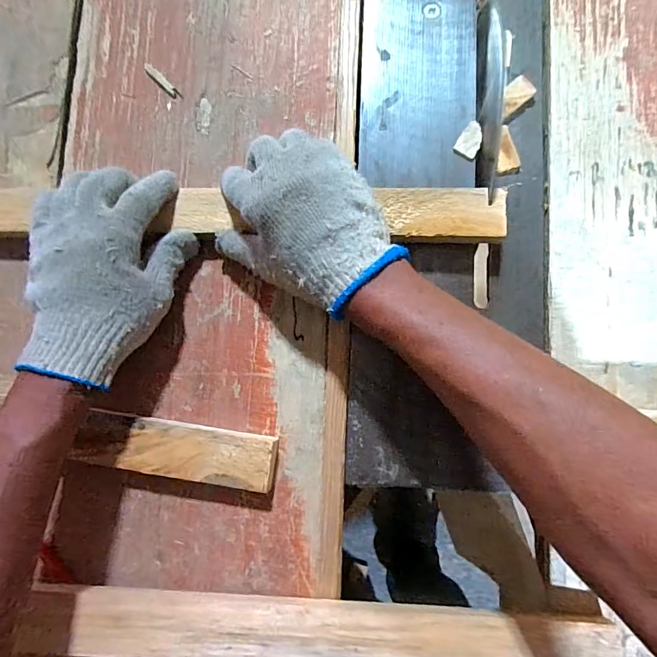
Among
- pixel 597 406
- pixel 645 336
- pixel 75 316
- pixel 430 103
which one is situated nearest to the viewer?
pixel 597 406

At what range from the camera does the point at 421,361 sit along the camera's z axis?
10.09 inches

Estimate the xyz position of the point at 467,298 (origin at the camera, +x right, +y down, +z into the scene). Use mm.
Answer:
(110, -24, 346)

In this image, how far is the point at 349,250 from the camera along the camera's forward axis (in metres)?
0.291

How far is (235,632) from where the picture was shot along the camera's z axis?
299mm

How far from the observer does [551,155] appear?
1.151 ft

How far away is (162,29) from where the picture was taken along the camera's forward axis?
0.396 meters

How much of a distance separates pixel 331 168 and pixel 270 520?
0.263m

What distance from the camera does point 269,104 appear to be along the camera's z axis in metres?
0.373

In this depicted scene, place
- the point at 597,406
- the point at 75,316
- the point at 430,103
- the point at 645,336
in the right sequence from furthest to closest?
the point at 430,103, the point at 645,336, the point at 75,316, the point at 597,406

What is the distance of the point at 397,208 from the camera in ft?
1.091

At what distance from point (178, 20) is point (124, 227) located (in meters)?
0.224

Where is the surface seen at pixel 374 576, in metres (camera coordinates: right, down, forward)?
(0.112, 0.600, 1.055)

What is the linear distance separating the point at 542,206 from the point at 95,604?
1.457 feet

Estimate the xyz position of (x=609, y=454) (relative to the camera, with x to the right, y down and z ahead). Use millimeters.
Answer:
(126, 57, 196)

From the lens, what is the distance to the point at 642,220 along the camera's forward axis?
1.106ft

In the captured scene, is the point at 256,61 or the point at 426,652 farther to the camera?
the point at 256,61

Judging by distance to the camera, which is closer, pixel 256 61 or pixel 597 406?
pixel 597 406

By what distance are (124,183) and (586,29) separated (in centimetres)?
39.4

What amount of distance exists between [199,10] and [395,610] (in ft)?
1.703

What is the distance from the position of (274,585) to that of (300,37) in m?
0.450

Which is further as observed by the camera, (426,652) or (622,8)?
(622,8)

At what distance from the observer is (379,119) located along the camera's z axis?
366 millimetres
